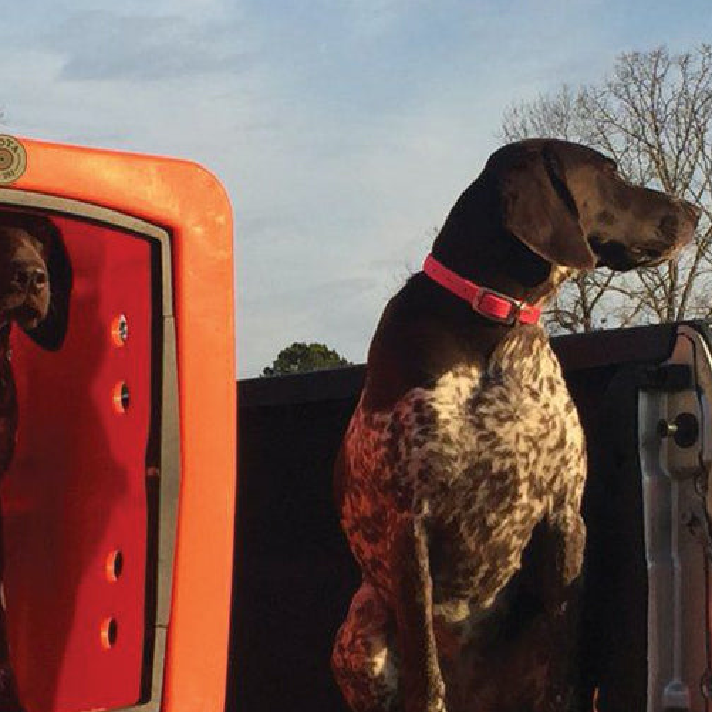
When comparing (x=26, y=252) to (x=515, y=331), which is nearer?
(x=26, y=252)

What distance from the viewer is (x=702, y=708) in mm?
2994

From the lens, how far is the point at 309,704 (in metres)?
3.90

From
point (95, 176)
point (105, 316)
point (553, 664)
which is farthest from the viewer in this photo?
point (553, 664)

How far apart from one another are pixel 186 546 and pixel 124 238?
20.7 inches

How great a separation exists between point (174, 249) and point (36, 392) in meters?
0.97

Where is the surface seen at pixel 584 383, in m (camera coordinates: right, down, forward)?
(0.44, 0.05, 3.58)

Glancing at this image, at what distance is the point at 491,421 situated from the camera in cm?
352

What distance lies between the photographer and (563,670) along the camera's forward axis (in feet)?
11.1

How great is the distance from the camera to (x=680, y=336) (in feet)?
10.1

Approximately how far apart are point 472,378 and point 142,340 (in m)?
1.04

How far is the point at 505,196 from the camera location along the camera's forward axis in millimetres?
3604

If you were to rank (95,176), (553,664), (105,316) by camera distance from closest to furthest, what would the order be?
(95,176) → (105,316) → (553,664)

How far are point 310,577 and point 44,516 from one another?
0.90 meters

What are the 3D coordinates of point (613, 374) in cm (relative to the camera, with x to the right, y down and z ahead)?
(48, 3, 345)

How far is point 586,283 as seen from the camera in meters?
29.1

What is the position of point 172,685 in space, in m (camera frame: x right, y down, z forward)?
(-0.23, 0.41, 2.35)

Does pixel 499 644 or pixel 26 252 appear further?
pixel 499 644

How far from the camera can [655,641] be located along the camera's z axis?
3.14 meters

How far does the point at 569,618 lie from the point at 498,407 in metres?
0.42

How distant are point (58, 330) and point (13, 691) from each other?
24.4 inches

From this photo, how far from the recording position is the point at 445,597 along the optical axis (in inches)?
145

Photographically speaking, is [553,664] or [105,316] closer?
[105,316]
